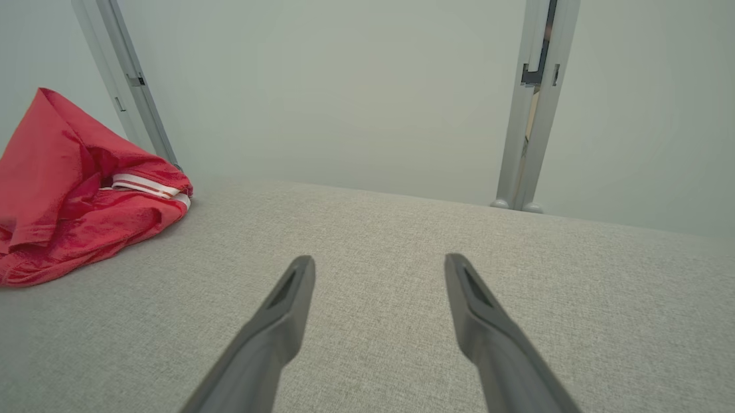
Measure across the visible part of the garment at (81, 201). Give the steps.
True span ≈ 19.7 cm
Opposite edges: (31, 286), (121, 136)
Apparent span = √((121 − 31)² + (286 − 136)²) = 175 px
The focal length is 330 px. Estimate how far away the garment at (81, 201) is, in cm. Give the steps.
Distance from the camera = focal length × true span ÷ apparent span = 330 × 19.7 ÷ 175 = 37.1 cm
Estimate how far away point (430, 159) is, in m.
0.72
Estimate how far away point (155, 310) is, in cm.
29.2
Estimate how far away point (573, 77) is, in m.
0.55
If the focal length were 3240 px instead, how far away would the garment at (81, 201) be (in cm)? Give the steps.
Distance from the camera = focal length × true span ÷ apparent span = 3240 × 19.7 ÷ 175 = 364.7 cm
